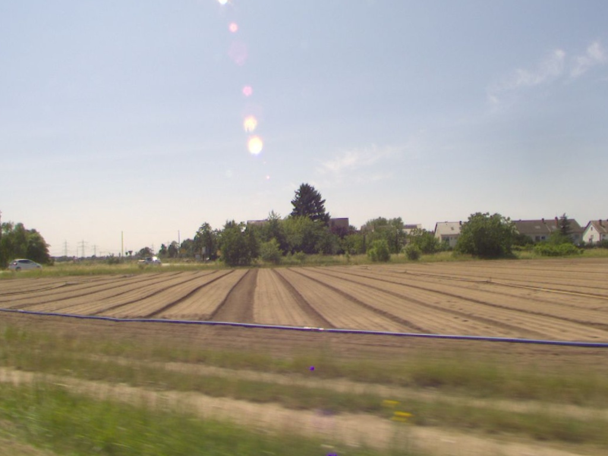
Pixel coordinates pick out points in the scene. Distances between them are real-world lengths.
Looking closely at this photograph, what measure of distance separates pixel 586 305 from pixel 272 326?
1064cm

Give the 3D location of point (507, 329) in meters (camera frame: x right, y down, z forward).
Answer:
(4.80, 2.31, 13.83)

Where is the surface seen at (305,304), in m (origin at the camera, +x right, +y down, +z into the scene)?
(0.03, 2.87, 22.69)

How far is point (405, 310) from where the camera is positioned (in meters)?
18.0

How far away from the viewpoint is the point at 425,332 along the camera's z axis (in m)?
13.4

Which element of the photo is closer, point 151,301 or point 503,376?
point 503,376

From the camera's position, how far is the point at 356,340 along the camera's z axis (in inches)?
469

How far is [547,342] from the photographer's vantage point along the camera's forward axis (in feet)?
35.6

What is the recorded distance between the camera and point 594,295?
22.7 m

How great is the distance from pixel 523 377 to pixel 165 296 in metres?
22.2

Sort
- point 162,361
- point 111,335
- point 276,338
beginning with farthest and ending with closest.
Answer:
point 111,335
point 276,338
point 162,361

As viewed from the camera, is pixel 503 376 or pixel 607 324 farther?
pixel 607 324

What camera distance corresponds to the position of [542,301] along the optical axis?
2076 centimetres

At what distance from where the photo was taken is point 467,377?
7.48 meters

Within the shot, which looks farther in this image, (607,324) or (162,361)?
(607,324)

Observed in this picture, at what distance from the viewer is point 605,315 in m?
15.6

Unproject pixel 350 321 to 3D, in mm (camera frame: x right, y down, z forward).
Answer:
(1205, 2347, 15022)

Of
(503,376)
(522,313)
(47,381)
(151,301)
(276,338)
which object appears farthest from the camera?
(151,301)

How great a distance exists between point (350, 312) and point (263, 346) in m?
7.44

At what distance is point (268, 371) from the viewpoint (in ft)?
28.6

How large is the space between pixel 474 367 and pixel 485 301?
45.7 feet

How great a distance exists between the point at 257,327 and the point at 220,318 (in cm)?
266

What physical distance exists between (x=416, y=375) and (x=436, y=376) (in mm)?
254
